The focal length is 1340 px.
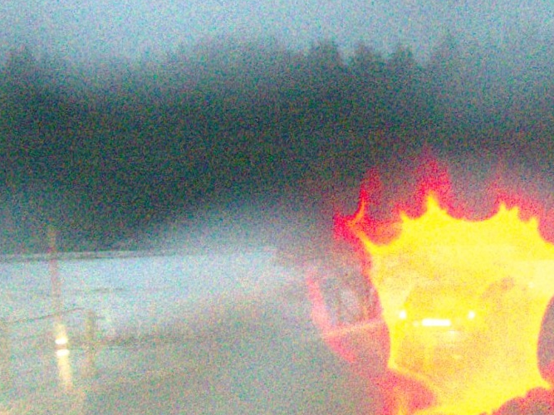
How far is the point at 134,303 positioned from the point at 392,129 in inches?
1968

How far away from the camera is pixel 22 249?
18.9 metres

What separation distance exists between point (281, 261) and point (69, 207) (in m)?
49.2

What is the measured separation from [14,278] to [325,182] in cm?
4932

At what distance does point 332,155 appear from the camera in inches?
2658

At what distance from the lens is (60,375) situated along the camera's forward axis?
61.9 ft

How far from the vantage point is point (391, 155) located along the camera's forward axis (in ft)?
224

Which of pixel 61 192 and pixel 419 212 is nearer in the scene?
pixel 61 192

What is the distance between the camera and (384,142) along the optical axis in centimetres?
6787

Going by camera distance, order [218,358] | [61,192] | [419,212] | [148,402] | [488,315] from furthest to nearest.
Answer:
[419,212] > [218,358] > [488,315] > [61,192] > [148,402]

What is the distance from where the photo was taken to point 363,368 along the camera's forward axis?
23796mm

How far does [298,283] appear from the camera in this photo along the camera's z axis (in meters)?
67.7

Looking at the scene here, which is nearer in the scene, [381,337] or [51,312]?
[51,312]

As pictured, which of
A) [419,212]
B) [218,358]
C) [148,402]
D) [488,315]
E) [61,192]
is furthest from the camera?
[419,212]

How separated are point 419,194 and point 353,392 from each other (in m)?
49.8

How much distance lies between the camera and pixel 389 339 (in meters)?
24.1

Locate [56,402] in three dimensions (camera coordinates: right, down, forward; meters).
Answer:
(-2.84, 2.41, 17.34)

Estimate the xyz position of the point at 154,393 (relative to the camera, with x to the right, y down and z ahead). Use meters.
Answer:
(-1.74, 2.52, 19.00)

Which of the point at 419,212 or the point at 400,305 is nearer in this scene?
the point at 400,305

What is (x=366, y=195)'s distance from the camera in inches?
2584

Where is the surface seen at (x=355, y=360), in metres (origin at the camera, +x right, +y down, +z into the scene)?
(1.42, 2.64, 24.12)

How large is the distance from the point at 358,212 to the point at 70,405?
47.4 metres

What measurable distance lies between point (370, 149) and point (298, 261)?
6.49 metres
